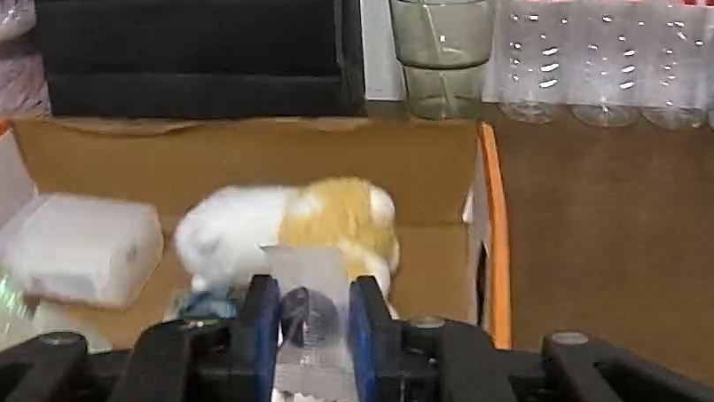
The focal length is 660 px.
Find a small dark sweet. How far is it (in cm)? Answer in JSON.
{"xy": [309, 315], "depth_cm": 12.5}
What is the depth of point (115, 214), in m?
0.373
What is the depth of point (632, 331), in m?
0.307
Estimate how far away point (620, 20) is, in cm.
47.1
